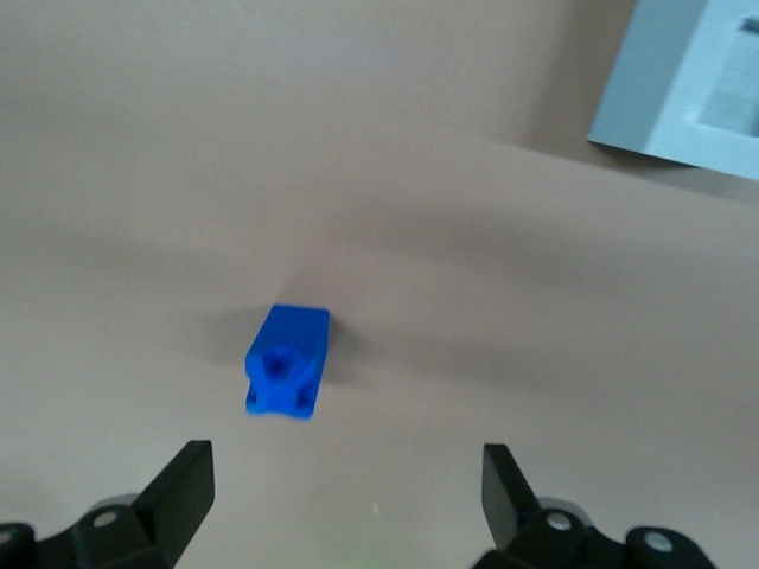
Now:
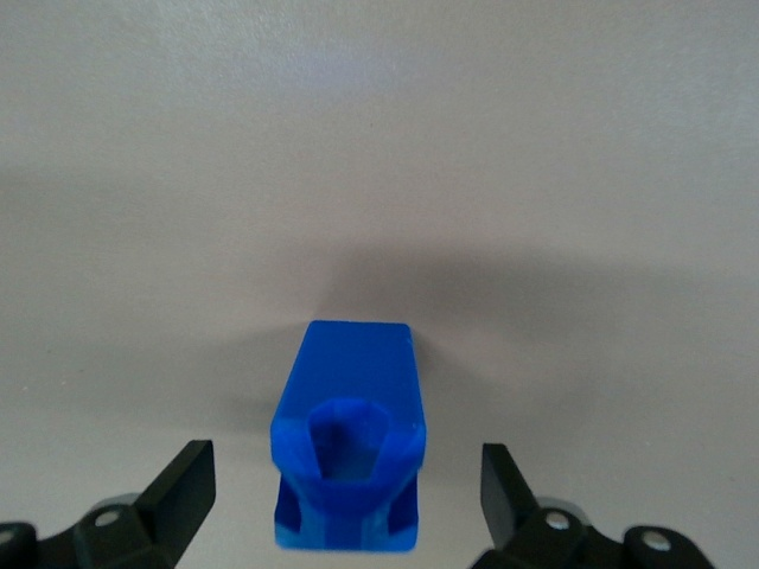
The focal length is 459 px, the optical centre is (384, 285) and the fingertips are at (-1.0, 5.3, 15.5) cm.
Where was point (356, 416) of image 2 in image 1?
[286, 356]
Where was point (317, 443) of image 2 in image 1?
[266, 366]
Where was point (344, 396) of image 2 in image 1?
[280, 347]
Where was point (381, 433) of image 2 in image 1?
[294, 363]
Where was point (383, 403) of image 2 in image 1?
[299, 350]
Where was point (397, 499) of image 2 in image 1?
[300, 391]
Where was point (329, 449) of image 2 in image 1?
[271, 369]
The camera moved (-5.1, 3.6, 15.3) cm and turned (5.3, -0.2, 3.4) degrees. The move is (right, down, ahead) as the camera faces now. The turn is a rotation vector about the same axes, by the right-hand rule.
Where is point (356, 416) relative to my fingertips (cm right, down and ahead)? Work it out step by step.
In image 1: (286, 356)
Lens distortion: small
With the camera's turn undone = (286, 356) rotated by (-5.3, 0.2, -3.4) degrees = (292, 406)
Shift in x = 292 - 356 = -64 px
Pixels from centre = 292 - 384 = -92 px
Depth = (focal length · move right - pixels from centre · move ahead) / shift = (459 · (-5.1) - (-92) · 15.3) / (-64) = (-2340.9 - (-1407.6)) / (-64) = -933.3 / (-64) = 14.6 cm
Right of the camera = (x - centre x) · depth / focal length = (356 - 384) · 14.6 / 459 = -0.9 cm
Down from the camera = (y - centre y) · depth / focal length = (416 - 285) · 14.6 / 459 = 4.2 cm
Offset = (right, down, depth) - fingertips = (-0.9, 4.2, 14.6) - (-1.0, 5.3, 15.5) = (0.1, -1.1, -0.9) cm
Between the fingers? maybe
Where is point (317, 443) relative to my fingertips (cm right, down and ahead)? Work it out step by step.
In image 1: (266, 366)
Lens distortion: small
With the camera's turn undone = (266, 366) rotated by (-5.3, 0.2, -3.4) degrees = (272, 418)
Shift in x = 272 - 317 = -45 px
Pixels from centre = 272 - 384 = -112 px
Depth = (focal length · move right - pixels from centre · move ahead) / shift = (459 · (-5.1) - (-112) · 15.3) / (-45) = (-2340.9 - (-1713.6)) / (-45) = -627.3 / (-45) = 13.9 cm
Right of the camera = (x - centre x) · depth / focal length = (317 - 384) · 13.9 / 459 = -2.0 cm
Down from the camera = (y - centre y) · depth / focal length = (443 - 285) · 13.9 / 459 = 4.8 cm
Offset = (right, down, depth) - fingertips = (-2.0, 4.8, 13.9) - (-1.0, 5.3, 15.5) = (-1.0, -0.5, -1.6) cm
Between the fingers? yes
